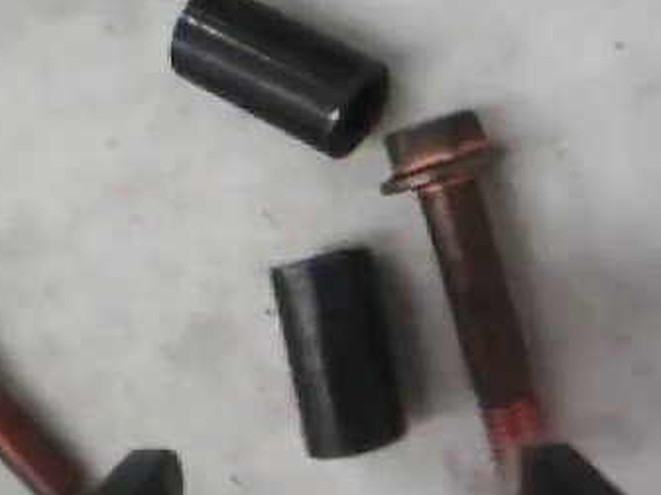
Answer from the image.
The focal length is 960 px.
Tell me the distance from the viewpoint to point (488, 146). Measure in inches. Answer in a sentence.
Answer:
The camera depth at point (488, 146) is 6 inches.
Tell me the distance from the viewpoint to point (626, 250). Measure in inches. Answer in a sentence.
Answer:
The camera depth at point (626, 250) is 6 inches.
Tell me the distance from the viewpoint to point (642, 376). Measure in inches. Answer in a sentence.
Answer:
The camera depth at point (642, 376) is 6 inches.
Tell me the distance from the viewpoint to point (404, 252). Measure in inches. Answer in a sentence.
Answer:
The camera depth at point (404, 252) is 7 inches.
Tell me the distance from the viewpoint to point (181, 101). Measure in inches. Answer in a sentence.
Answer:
The camera depth at point (181, 101) is 7 inches.
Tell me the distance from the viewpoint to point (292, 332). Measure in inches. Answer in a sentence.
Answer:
The camera depth at point (292, 332) is 6 inches.
